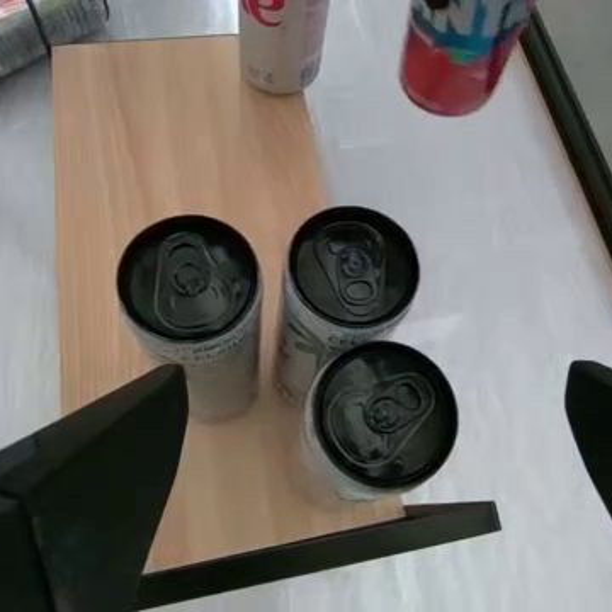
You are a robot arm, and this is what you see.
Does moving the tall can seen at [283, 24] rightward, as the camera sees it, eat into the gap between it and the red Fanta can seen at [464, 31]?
yes

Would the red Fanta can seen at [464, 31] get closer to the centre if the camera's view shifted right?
yes

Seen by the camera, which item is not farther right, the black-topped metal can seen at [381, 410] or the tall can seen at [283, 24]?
the tall can

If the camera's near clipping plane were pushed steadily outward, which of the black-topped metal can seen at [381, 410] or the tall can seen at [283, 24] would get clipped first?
the black-topped metal can

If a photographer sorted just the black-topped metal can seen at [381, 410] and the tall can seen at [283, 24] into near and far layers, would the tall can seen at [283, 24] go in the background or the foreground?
the background

